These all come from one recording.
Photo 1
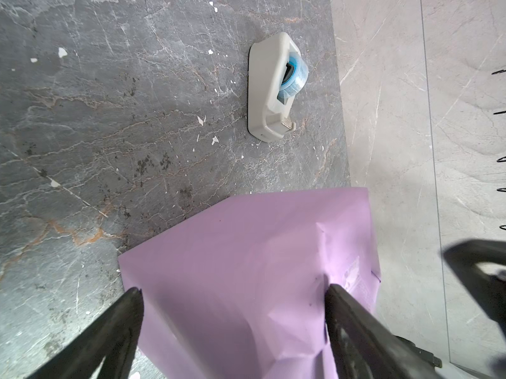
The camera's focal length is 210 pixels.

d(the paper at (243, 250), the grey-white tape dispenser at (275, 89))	21.1 cm
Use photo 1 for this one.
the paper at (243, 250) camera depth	10.1 cm
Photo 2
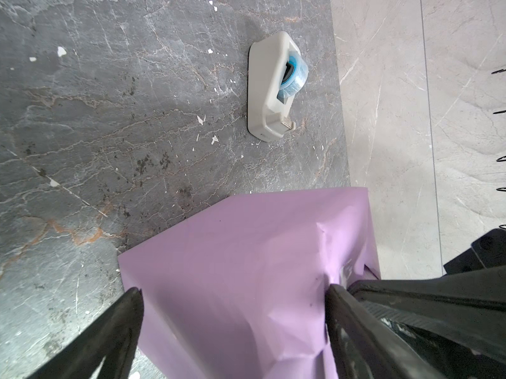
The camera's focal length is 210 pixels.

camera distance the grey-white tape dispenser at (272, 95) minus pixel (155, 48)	8.5 cm
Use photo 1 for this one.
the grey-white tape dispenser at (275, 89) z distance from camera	25.5 cm
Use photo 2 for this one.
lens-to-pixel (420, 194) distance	59.8 cm
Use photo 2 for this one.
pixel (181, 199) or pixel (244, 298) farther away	pixel (181, 199)
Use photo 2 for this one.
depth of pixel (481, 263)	14.9 cm
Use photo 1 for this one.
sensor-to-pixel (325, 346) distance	8.6 cm
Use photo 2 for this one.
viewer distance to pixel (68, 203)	12.2 cm
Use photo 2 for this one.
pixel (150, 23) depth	16.6 cm
